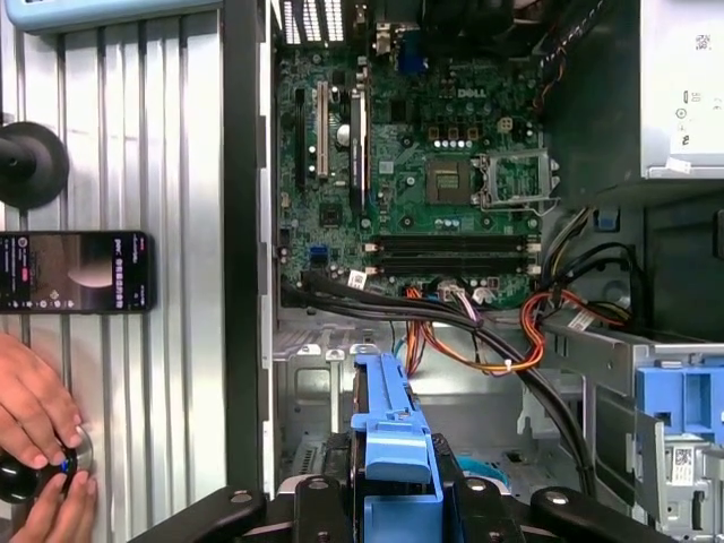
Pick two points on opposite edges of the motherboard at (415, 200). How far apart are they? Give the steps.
True size ≈ 21.0 cm
Edge pixels: (415, 53), (415, 286)
Apparent size = 286 − 53 = 233 px
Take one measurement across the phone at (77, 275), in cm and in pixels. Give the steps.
True size ≈ 7.7 cm
Edge pixels: (77, 232), (77, 312)
Apparent size = 312 − 232 = 80 px
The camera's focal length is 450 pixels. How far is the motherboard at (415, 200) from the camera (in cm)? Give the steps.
Depth = focal length × true size / apparent size = 450 × 21.0 / 233 = 40.6 cm
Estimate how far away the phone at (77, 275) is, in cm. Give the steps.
Depth = focal length × true size / apparent size = 450 × 7.7 / 80 = 43.3 cm
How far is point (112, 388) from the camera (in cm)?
43.7
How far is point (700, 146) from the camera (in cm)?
27.9
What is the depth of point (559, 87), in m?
0.392
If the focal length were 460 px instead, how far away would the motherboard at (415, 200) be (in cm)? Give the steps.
Depth = focal length × true size / apparent size = 460 × 21.0 / 233 = 41.5 cm
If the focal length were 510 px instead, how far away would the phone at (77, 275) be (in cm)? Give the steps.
Depth = focal length × true size / apparent size = 510 × 7.7 / 80 = 49.1 cm
